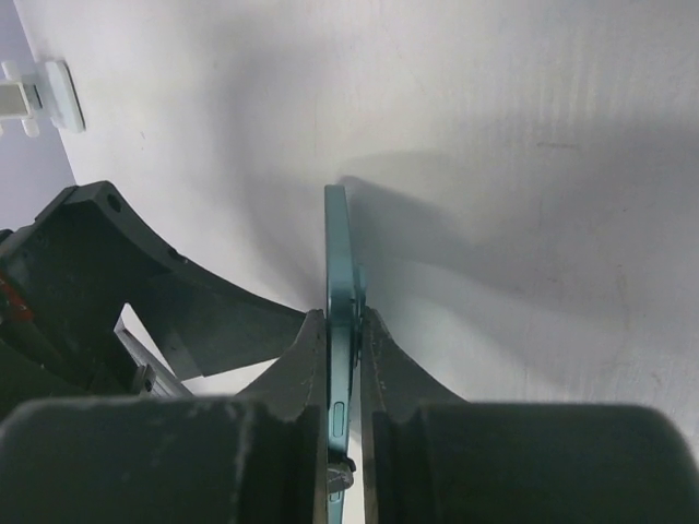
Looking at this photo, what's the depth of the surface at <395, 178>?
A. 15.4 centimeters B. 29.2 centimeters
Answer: A
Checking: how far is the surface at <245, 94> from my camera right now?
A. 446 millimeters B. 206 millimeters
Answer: B
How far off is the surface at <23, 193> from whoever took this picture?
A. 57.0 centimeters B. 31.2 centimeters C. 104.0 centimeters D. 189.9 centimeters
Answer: A
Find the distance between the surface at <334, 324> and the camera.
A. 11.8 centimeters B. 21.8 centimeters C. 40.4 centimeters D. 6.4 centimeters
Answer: A
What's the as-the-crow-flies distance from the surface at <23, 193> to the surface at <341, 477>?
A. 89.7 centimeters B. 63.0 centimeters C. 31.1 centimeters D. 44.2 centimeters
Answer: B
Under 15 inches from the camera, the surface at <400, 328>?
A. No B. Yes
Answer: B
